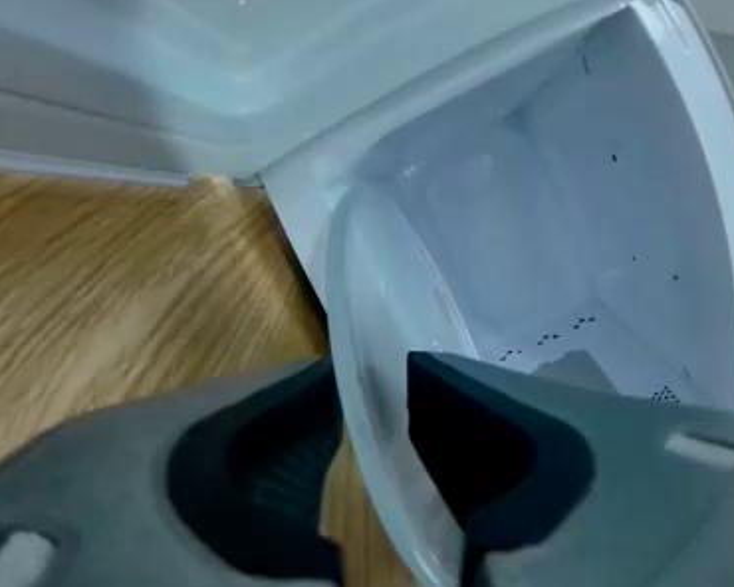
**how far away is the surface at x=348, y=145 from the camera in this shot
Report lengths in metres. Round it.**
0.13 metres.

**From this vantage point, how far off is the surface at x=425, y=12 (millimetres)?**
63 millimetres.

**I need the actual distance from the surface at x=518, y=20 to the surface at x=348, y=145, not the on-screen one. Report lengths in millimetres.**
92 millimetres.

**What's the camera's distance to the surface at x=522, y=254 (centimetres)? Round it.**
37 centimetres.

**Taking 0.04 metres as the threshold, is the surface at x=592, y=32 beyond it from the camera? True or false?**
True.

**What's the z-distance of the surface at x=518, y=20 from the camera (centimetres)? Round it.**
7 centimetres.

